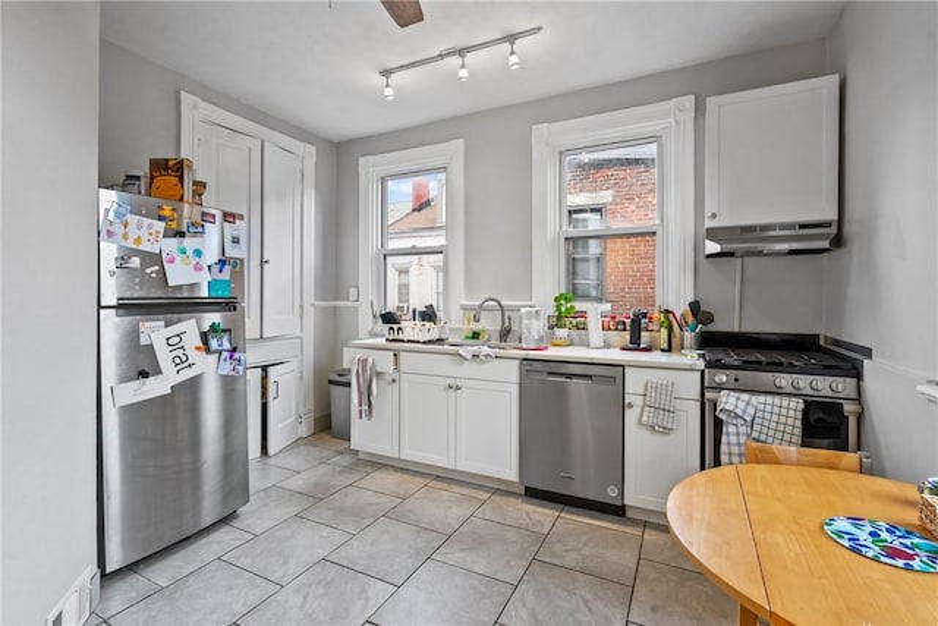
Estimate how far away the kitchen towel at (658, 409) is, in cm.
229.7
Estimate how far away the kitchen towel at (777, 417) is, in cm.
202.0
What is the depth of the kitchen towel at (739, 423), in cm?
209.2
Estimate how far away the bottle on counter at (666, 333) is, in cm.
271.5
